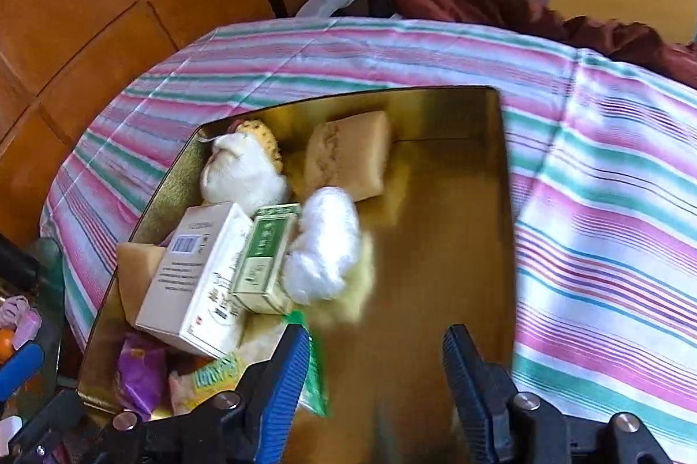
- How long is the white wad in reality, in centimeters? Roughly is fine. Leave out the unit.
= 8
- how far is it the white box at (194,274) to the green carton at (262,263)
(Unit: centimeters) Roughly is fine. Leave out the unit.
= 4
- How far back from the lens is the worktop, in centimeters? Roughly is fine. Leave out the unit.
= 20
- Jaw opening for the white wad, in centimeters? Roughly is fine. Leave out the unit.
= 4
